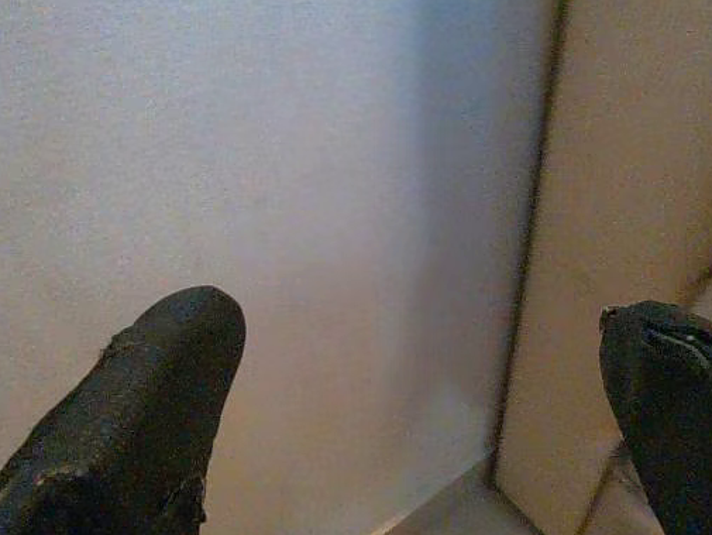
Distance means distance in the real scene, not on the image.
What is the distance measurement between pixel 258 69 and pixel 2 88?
125mm

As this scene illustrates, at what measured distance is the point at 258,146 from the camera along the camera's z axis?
353 mm

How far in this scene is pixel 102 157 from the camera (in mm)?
301

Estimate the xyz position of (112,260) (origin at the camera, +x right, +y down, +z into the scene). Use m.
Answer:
(-0.138, -0.004, 0.333)

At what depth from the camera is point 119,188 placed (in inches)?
12.39

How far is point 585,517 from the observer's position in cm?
76.8

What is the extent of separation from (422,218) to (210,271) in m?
0.189

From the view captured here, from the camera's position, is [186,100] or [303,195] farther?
[303,195]

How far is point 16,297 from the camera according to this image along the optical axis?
31.4 cm

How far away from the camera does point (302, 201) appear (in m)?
0.398

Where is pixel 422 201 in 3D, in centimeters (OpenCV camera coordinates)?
(5.5, -5.4, 47.6)

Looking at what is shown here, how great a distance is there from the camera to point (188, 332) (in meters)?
0.083

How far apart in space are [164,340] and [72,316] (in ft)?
0.961

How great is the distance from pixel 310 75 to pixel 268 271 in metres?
0.139

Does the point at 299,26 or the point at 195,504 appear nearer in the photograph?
the point at 195,504

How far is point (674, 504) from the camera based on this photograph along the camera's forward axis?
0.254 ft

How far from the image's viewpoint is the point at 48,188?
11.54 inches

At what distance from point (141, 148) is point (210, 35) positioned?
0.225 feet

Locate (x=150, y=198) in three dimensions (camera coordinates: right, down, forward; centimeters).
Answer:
(-11.4, -3.8, 32.8)

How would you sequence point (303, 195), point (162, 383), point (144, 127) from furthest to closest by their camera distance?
point (303, 195), point (144, 127), point (162, 383)

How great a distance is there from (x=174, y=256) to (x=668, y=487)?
319mm

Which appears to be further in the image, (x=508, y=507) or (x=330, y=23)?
(x=508, y=507)

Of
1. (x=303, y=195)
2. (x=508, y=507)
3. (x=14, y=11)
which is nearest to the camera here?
(x=14, y=11)
